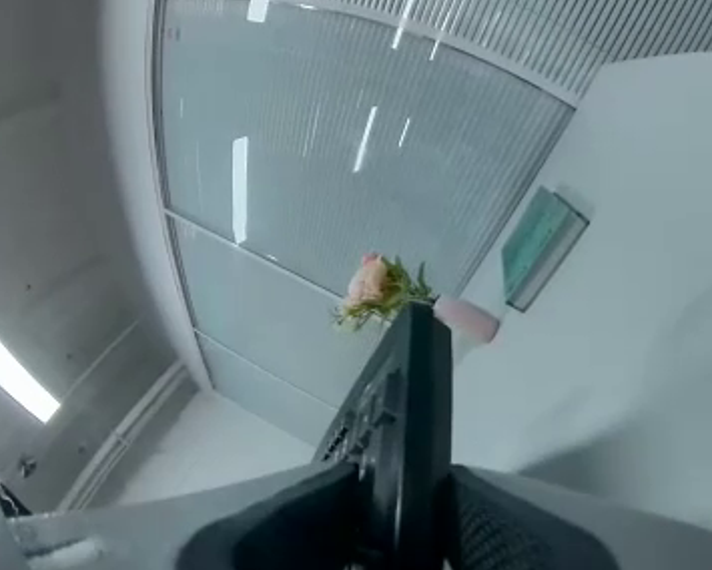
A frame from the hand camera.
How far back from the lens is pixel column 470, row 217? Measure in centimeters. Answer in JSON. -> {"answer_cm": 98.7}
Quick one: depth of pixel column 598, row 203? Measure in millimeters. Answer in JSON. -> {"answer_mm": 339}
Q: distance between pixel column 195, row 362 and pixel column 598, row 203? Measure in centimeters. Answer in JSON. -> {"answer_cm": 335.1}
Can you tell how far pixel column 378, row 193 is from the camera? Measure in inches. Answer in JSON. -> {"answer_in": 43.1}
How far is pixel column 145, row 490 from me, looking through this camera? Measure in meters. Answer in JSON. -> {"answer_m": 2.524}
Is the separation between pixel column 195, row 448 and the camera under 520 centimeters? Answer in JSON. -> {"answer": true}
